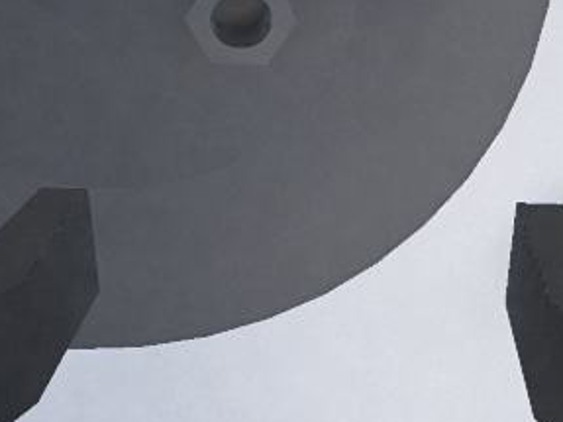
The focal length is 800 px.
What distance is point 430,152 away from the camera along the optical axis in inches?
9.60

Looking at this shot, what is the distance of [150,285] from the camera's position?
0.872 ft

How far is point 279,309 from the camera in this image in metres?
0.270

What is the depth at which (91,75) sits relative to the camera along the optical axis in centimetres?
23.1

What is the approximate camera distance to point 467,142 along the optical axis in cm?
23.9

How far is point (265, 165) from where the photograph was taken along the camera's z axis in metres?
0.254

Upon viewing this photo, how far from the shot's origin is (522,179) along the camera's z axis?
276 mm

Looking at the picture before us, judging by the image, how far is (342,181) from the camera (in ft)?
0.830

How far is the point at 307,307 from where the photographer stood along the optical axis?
0.987ft
